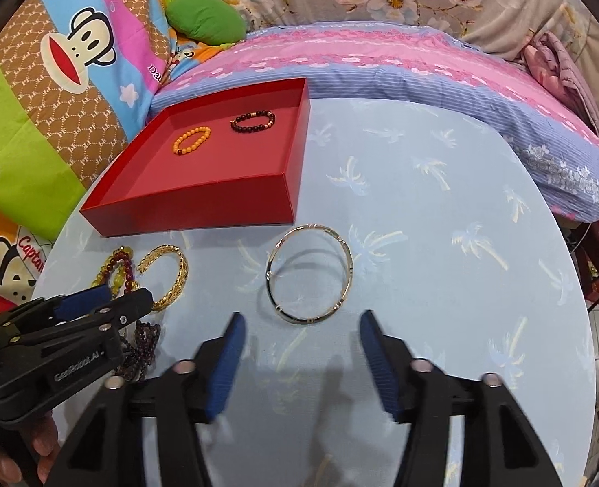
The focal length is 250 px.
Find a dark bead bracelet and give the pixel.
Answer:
[253,121]

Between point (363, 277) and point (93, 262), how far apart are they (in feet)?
0.93

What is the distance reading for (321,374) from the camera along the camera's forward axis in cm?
13.2

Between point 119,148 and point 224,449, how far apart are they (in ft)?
1.69

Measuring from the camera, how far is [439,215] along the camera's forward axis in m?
0.19

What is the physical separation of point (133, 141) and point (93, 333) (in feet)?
0.98

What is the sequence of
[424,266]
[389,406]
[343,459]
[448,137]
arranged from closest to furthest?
[389,406] → [343,459] → [424,266] → [448,137]

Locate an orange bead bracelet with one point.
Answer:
[191, 139]

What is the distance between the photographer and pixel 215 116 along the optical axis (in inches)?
13.79

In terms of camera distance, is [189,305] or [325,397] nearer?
[325,397]

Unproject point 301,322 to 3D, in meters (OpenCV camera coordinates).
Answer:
(0.001, 0.049, 0.153)

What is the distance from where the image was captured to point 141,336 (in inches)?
5.94

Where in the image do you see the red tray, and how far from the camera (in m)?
[195, 209], 0.191 m

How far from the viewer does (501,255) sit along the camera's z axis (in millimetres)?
155

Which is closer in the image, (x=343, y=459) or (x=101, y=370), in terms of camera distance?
(x=101, y=370)

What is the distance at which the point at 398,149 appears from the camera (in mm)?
244

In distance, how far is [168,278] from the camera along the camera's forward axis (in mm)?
188

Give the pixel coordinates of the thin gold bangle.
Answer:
[310,272]

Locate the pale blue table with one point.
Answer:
[443,266]

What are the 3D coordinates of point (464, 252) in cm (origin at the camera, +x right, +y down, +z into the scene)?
(12.5, 0.5, 16.3)

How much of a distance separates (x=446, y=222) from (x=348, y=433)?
0.17 meters

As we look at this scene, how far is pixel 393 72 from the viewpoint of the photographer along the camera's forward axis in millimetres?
334
